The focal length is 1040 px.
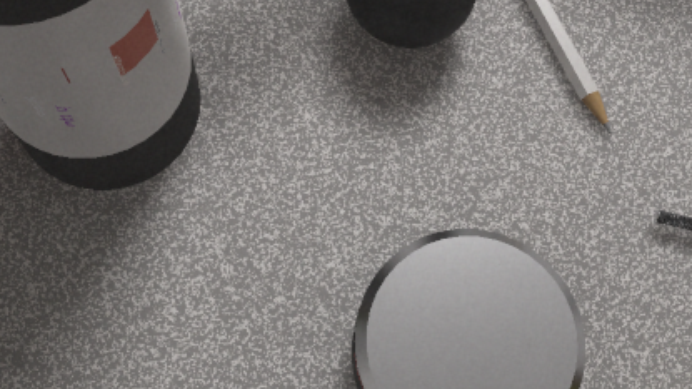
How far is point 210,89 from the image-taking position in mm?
440

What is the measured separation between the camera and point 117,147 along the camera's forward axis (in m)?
0.384

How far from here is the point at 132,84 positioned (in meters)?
0.346

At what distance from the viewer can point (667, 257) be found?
42.6 cm
